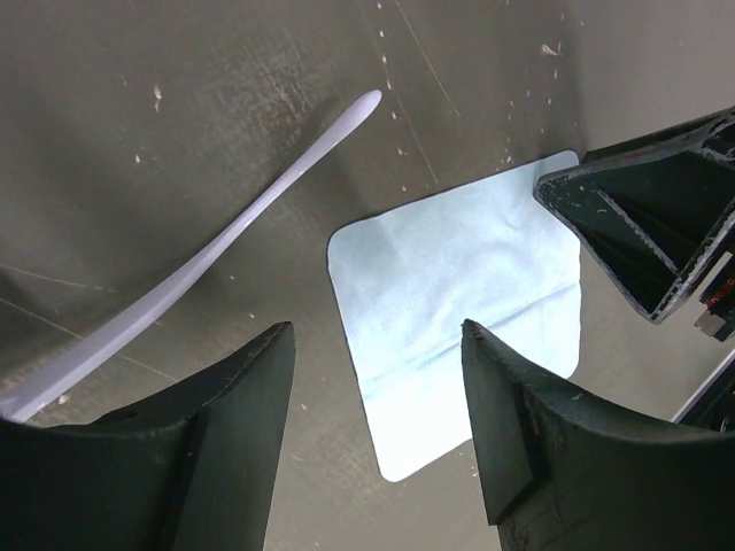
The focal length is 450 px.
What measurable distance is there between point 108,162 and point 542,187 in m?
0.17

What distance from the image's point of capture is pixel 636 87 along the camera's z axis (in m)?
0.23

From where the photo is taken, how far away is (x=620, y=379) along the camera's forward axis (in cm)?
30.5

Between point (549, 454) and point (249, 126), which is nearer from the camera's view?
point (549, 454)

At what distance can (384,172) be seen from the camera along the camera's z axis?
6.84 inches

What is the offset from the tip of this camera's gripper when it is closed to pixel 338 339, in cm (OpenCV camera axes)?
(-1.5, 0.7, 3.6)

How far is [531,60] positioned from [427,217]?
82mm

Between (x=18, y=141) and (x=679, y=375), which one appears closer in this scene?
(x=18, y=141)

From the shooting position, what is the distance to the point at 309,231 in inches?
6.53

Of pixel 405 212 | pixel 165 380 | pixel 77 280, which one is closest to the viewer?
pixel 77 280

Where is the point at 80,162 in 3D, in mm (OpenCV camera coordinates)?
(-84, -33, 127)

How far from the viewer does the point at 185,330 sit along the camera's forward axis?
0.15 m

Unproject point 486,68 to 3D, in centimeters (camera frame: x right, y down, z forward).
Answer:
(4.6, -8.5, 18.2)

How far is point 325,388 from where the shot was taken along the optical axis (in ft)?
0.62

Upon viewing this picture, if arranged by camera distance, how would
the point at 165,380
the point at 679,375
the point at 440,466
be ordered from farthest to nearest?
the point at 679,375 > the point at 440,466 > the point at 165,380

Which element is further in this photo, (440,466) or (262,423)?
(440,466)

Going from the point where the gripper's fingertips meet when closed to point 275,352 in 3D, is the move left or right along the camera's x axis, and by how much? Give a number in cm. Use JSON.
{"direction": "left", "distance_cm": 2.8}

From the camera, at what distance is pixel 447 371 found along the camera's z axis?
221 mm

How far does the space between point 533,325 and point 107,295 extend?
20.0 centimetres

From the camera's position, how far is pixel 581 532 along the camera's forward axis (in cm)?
6.6

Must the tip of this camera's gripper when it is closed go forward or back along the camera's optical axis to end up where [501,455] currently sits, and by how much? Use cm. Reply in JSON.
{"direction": "back", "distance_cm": 4.9}

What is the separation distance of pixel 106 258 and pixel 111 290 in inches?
0.41

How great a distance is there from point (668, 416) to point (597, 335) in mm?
147

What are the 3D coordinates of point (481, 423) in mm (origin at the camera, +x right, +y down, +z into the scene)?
(29, 39, 119)

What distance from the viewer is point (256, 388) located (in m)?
0.10

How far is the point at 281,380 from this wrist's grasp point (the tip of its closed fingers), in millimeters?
35

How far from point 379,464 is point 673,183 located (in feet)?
0.56
